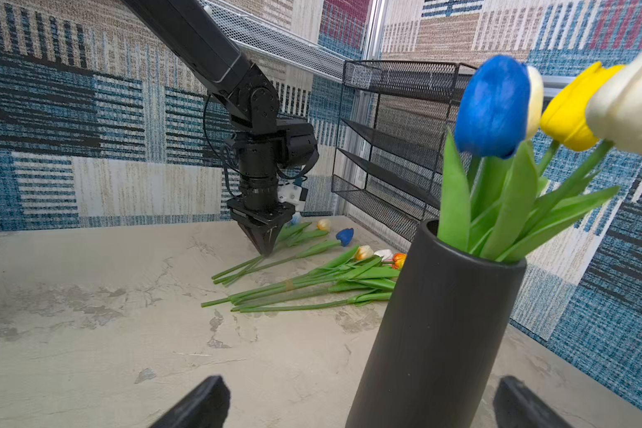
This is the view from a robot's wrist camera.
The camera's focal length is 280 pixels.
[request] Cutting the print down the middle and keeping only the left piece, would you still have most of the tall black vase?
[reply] no
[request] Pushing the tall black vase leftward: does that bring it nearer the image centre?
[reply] yes
